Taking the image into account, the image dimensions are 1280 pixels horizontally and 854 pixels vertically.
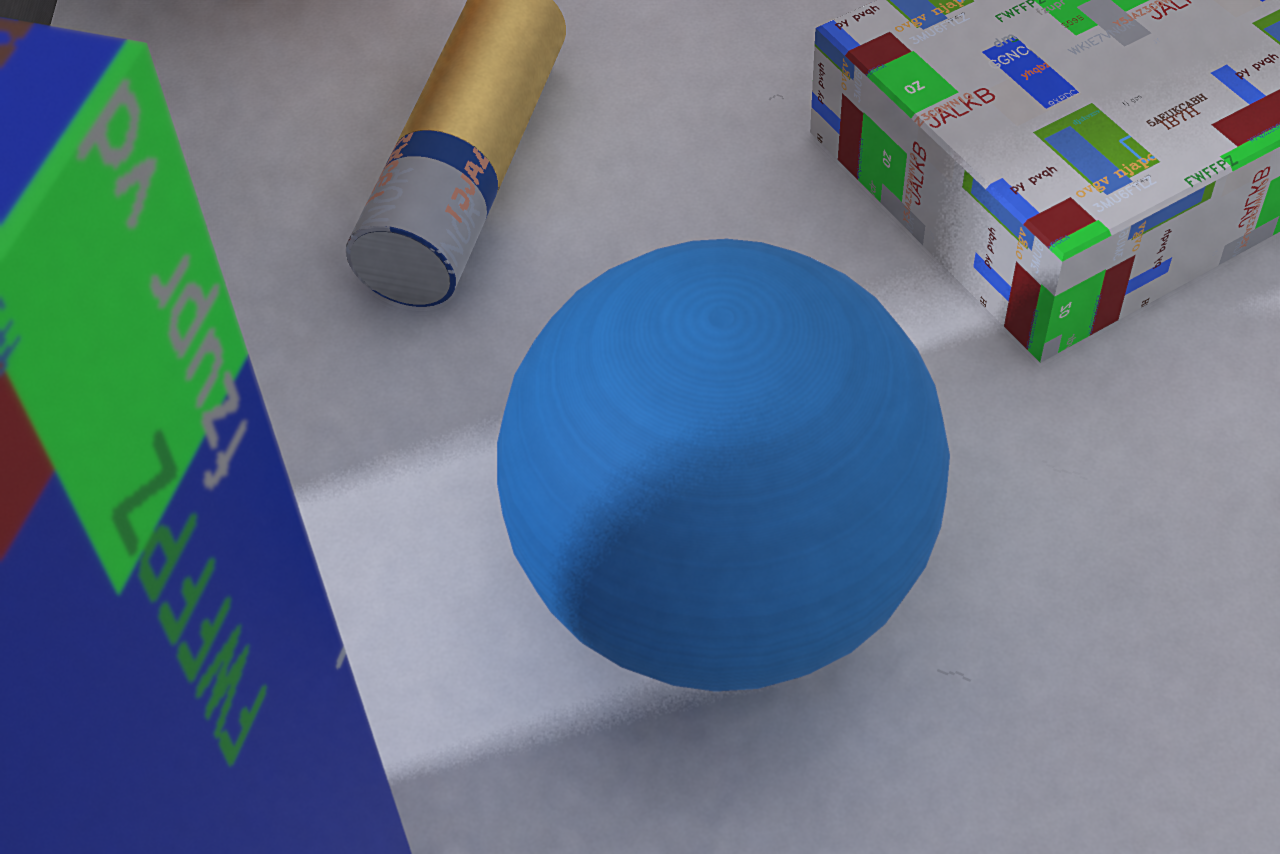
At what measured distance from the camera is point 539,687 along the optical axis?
287 mm

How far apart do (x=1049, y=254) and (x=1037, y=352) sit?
0.078 feet

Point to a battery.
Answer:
[455, 151]

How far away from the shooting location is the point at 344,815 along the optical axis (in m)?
0.195

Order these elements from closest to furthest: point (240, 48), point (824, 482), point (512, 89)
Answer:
point (824, 482), point (512, 89), point (240, 48)

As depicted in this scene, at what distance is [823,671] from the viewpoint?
0.287 m

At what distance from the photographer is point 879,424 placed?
244 millimetres

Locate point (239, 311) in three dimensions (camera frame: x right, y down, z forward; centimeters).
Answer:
(-7.4, -2.1, 33.7)

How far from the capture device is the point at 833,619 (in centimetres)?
24.9

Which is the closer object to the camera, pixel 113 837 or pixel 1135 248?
pixel 113 837

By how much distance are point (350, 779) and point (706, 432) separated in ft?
0.227

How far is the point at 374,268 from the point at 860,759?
0.411ft

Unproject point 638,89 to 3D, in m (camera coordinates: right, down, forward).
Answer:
(0.000, -0.069, 0.369)

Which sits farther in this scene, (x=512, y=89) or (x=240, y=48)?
(x=240, y=48)

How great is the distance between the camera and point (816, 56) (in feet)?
1.123

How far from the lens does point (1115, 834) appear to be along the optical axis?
0.268 m

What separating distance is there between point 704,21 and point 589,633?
17.0 centimetres

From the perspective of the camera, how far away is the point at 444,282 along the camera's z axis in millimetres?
327
